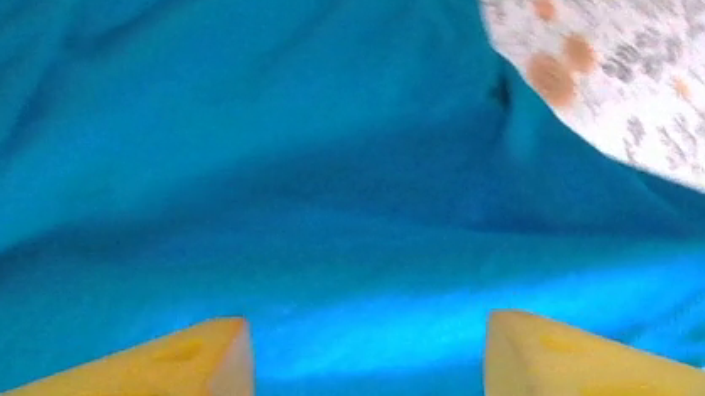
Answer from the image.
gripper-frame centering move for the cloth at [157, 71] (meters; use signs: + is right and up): -0.088, -0.037
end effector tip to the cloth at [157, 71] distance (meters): 0.213
